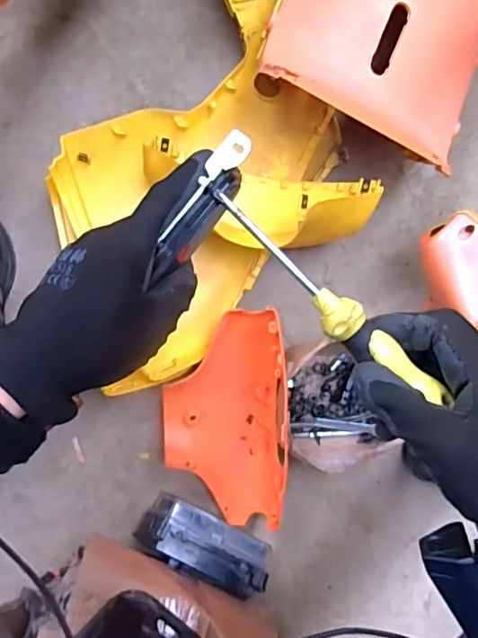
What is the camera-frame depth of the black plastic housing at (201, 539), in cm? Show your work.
Edge pixels: (142, 515), (268, 578)
Physical span parallel to the image plane: about 19.7 cm
Span in the image = sqrt((268 - 142)^2 + (578 - 515)^2) = 141 px
Focal length: about 510 px
Depth = focal length * physical span / span in the image = 510 * 19.7 / 141 = 71.3 cm
